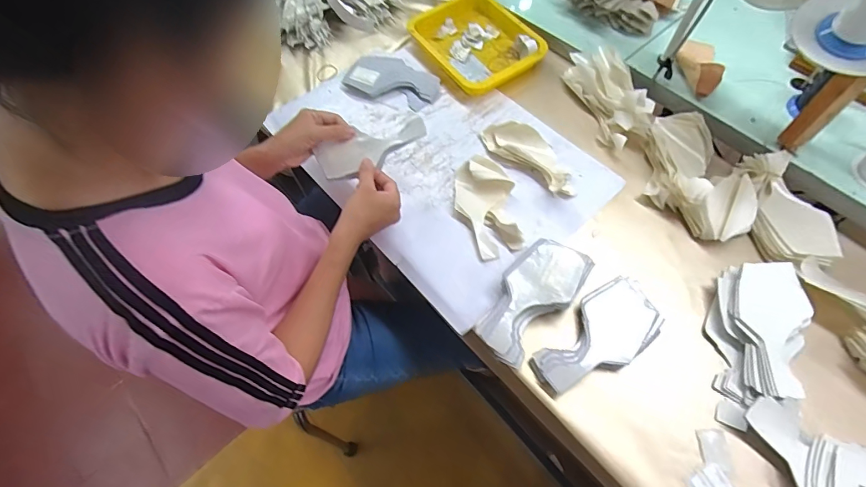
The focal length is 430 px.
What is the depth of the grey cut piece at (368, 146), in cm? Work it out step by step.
Edges: (318, 164), (425, 129)
Actual span ~ 18.2 cm
Span in pixels = sqrt((425 - 318)**2 + (164 - 129)**2) = 113 px
Depth = focal length * actual span / span in pixels = 430 * 18.2 / 113 = 69.3 cm
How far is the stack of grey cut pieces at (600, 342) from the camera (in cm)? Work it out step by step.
Edges: (543, 388), (644, 294)
Actual span ~ 19.4 cm
Span in pixels = sqrt((644 - 543)**2 + (388 - 294)**2) = 138 px
Depth = focal length * actual span / span in pixels = 430 * 19.4 / 138 = 60.4 cm
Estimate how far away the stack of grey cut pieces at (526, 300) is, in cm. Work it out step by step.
Edges: (579, 251), (495, 355)
Actual span ~ 19.3 cm
Span in pixels = sqrt((579 - 495)**2 + (355 - 251)**2) = 134 px
Depth = focal length * actual span / span in pixels = 430 * 19.3 / 134 = 61.9 cm
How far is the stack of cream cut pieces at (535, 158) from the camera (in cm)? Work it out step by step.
Edges: (480, 133), (574, 193)
Actual span ~ 19.4 cm
Span in pixels = sqrt((574 - 480)**2 + (193 - 133)**2) = 112 px
Depth = focal length * actual span / span in pixels = 430 * 19.4 / 112 = 74.5 cm
